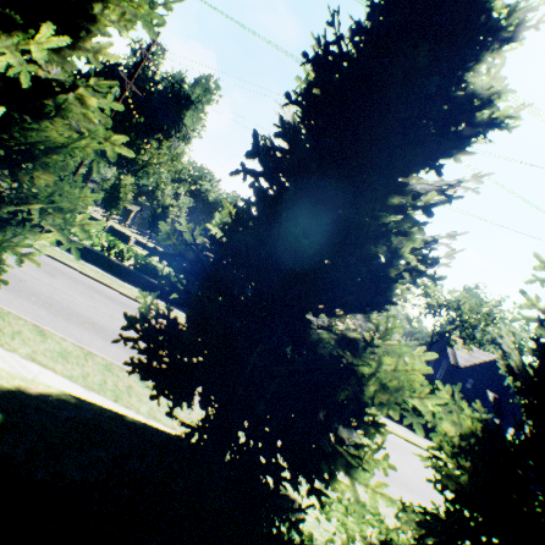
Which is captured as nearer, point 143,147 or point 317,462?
point 317,462

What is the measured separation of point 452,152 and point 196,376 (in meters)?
4.33

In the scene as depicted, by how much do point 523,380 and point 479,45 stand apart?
542 centimetres

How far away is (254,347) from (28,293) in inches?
381

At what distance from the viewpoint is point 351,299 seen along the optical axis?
515 cm

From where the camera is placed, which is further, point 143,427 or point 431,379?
point 431,379

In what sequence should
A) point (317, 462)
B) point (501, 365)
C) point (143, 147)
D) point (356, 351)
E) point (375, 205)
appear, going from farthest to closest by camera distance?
point (143, 147)
point (501, 365)
point (317, 462)
point (356, 351)
point (375, 205)

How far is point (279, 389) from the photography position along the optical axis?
13.5ft

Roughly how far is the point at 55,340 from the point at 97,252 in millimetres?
13063

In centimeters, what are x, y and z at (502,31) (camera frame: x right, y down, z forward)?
(257, -270, 432)

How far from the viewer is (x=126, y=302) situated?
17.0 meters

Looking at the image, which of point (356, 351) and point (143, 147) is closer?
point (356, 351)

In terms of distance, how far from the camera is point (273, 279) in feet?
15.4

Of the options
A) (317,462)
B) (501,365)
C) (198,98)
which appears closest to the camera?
(317,462)

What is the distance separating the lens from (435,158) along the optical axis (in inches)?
202

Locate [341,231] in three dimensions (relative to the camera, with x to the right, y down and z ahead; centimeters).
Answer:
(77, -47, 440)

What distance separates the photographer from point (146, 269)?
21984 millimetres

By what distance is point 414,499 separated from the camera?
1283cm

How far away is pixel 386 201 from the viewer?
4603 mm

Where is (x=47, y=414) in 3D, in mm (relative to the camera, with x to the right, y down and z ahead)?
(-2570, 1613, 4456)

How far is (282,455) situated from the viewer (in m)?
5.01

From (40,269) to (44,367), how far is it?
8456 millimetres

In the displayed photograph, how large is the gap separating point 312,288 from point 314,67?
2693 mm
